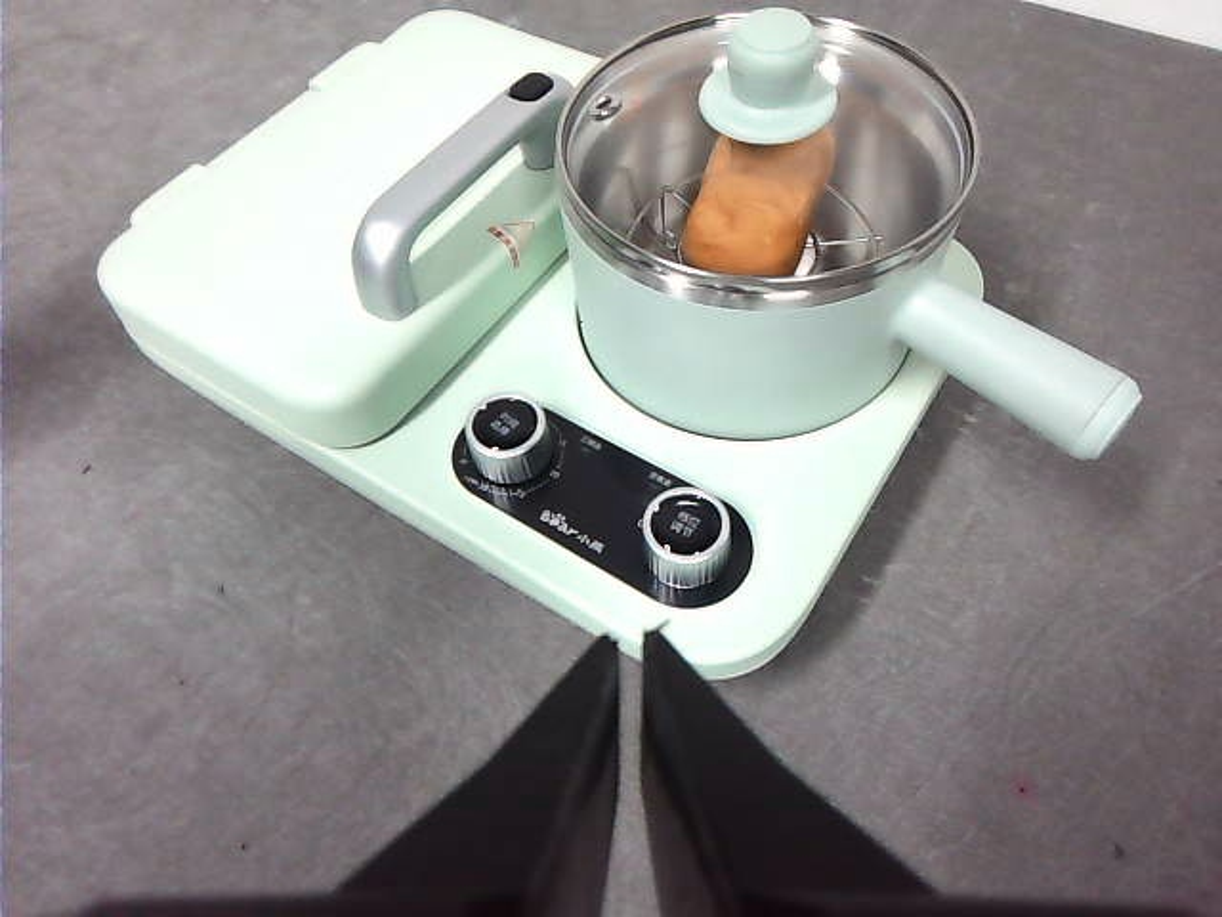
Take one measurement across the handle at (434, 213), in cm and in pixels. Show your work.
Physical size ≈ 13.3 cm
Edges: (359, 292), (563, 79)
Size in the image = √((563 - 359)² + (292 - 79)²) = 295 px
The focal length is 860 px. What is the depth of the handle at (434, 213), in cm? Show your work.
Distance = focal length · physical size / size in the image = 860 · 13.3 / 295 = 38.8 cm
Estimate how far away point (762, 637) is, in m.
0.312
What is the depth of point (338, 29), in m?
0.647
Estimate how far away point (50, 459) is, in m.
0.436
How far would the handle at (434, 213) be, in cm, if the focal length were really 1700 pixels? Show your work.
Distance = focal length · physical size / size in the image = 1700 · 13.3 / 295 = 76.6 cm
